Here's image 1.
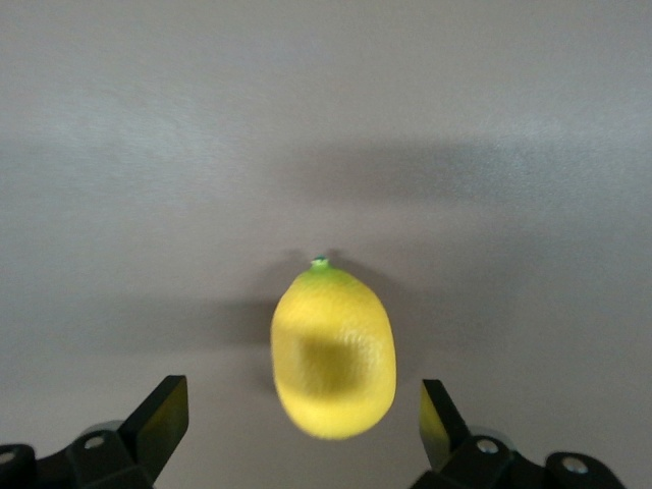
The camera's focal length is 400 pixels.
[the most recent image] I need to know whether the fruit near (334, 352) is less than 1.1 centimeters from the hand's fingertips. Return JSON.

{"estimate": false}

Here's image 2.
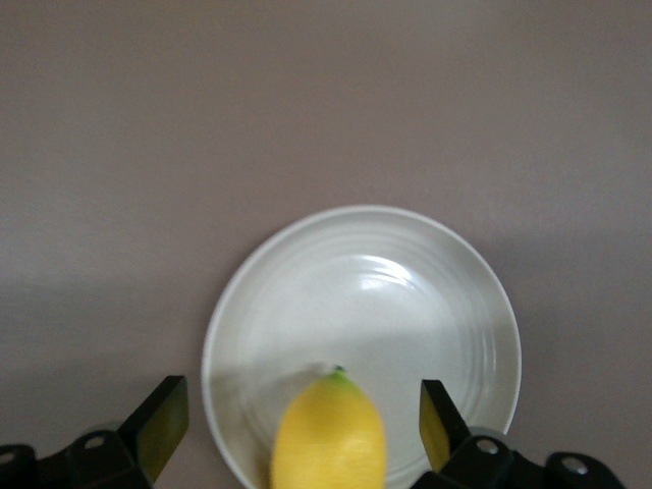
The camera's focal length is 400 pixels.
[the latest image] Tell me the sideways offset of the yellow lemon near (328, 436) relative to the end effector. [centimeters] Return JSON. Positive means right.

{"right_cm": 1}

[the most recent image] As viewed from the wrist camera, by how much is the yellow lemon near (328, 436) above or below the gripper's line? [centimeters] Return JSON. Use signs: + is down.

{"down_cm": 4}

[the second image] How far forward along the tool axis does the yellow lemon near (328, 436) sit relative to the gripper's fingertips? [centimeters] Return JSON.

{"estimate_cm": 3}

